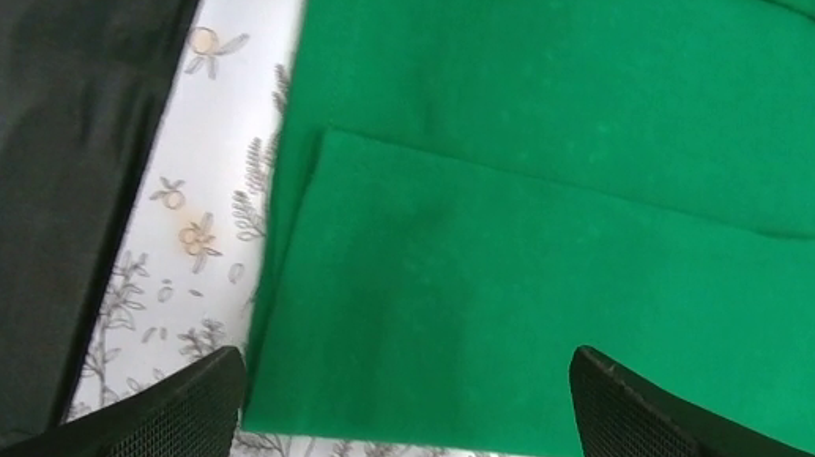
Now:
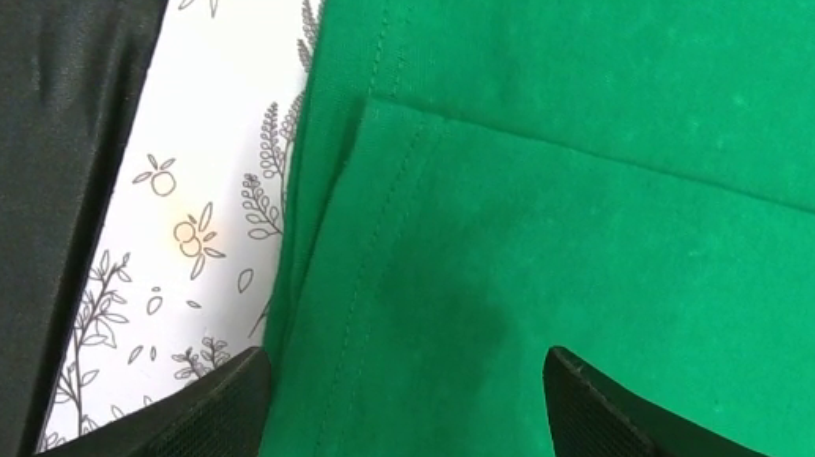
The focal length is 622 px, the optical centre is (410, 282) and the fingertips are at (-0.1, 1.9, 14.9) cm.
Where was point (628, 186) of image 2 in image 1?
[525, 192]
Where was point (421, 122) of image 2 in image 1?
[367, 146]
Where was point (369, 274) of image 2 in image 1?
[332, 264]
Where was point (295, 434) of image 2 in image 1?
[279, 389]
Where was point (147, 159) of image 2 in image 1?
[161, 181]
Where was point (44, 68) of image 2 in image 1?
[85, 118]
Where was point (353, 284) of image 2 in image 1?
[319, 272]
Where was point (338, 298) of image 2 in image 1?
[309, 282]
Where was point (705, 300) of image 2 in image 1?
[594, 277]
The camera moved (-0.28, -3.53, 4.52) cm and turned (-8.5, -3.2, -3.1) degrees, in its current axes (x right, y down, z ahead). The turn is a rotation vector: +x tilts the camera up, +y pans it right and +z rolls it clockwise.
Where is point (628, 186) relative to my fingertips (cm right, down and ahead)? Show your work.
In image 1: (525, 192)
Lens distortion: small
Corrected for the turn = (525, 192) rotated by (8.5, 3.2, 3.1) degrees = (573, 101)
Parallax in y = 101 - 186 = -85 px
Pixels from centre = 101 - 282 = -181 px
Depth = (focal length * move down - pixels from centre * move ahead) / parallax = (622 * (-3.53) - (-181) * 4.52) / (-85) = (-2195.66 - (-818.12)) / (-85) = -1377.54 / (-85) = 16.2 cm
Right of the camera = (x - centre x) * depth / focal length = (628 - 410) * 16.2 / 622 = 5.7 cm
Down from the camera = (y - centre y) * depth / focal length = (186 - 282) * 16.2 / 622 = -2.5 cm
From the fingertips = (right, down, depth) - fingertips = (5.7, -2.5, 16.2) - (-0.1, 1.9, 14.9) = (5.8, -4.4, 1.3) cm
Between the fingers? no
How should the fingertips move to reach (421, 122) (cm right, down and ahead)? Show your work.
In image 1: (367, 146)
Lens distortion: small
Corrected for the turn = (367, 146) rotated by (8.5, 3.2, 3.1) degrees = (411, 44)
Parallax in y = 44 - 122 = -78 px
Pixels from centre = 44 - 282 = -238 px
Depth = (focal length * move down - pixels from centre * move ahead) / parallax = (622 * (-3.53) - (-238) * 4.52) / (-78) = (-2195.66 - (-1075.76)) / (-78) = -1119.9 / (-78) = 14.4 cm
Right of the camera = (x - centre x) * depth / focal length = (421 - 410) * 14.4 / 622 = 0.3 cm
Down from the camera = (y - centre y) * depth / focal length = (122 - 282) * 14.4 / 622 = -3.7 cm
From the fingertips = (right, down, depth) - fingertips = (0.3, -3.7, 14.4) - (-0.1, 1.9, 14.9) = (0.4, -5.6, -0.5) cm
Between the fingers? no
